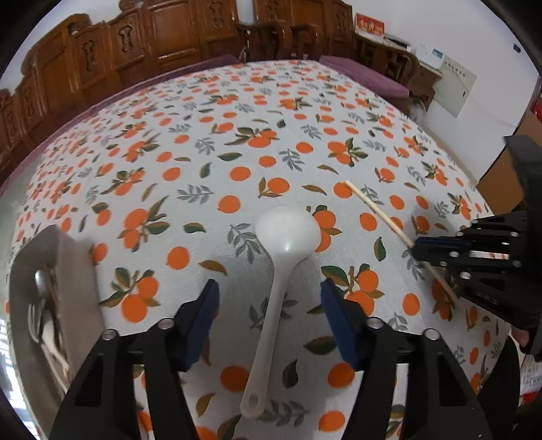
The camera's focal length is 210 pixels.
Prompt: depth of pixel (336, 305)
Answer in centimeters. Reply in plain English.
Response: Pixel (336, 305) has a depth from the camera of 9.4 cm.

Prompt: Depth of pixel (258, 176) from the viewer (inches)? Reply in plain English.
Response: From where the picture was taken, pixel (258, 176) is about 8.3 in away.

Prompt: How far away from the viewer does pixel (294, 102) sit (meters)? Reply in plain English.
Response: The distance between the lens and pixel (294, 102) is 0.304 m.

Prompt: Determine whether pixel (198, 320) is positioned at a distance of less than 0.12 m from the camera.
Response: yes

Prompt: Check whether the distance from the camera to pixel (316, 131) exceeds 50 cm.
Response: no

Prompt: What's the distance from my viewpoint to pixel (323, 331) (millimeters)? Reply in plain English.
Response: In this image, the depth of pixel (323, 331) is roughly 138 mm.

